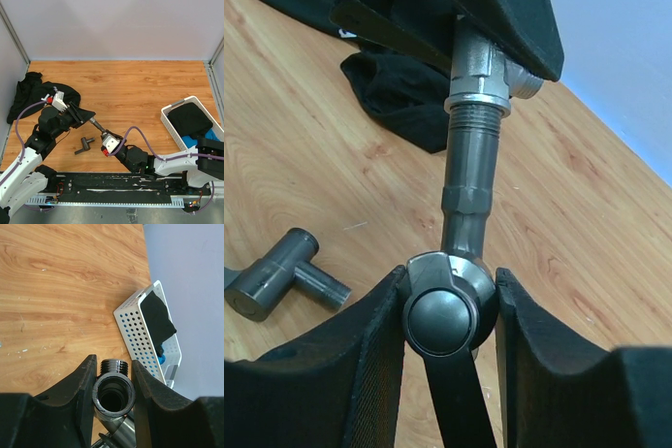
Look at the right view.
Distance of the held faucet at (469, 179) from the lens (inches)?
5.9 in.
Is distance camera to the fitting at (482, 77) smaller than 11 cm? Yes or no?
No.
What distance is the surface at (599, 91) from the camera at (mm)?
671 mm.
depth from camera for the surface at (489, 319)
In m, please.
0.128 m.
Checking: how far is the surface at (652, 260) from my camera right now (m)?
0.497 m.
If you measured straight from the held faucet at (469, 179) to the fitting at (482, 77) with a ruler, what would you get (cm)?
3.7 cm.
